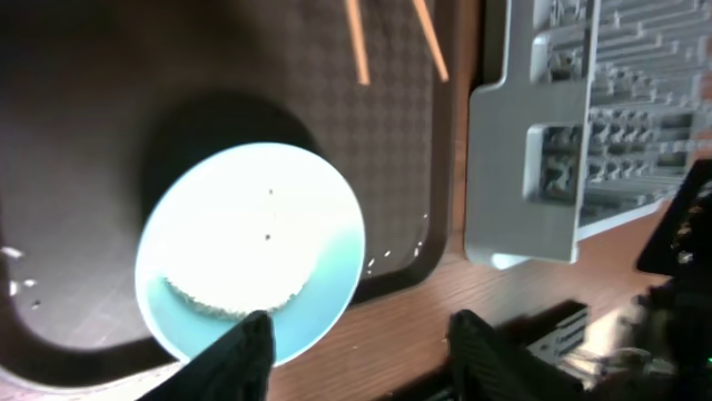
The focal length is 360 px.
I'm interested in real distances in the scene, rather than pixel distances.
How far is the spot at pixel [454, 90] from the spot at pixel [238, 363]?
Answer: approx. 11.9 inches
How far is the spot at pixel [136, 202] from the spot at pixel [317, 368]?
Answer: approx. 6.9 inches
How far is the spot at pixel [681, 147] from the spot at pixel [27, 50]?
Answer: approx. 31.0 inches
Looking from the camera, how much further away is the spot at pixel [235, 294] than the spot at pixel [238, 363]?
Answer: approx. 5.8 inches
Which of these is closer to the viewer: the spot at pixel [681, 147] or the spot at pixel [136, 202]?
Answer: the spot at pixel [136, 202]
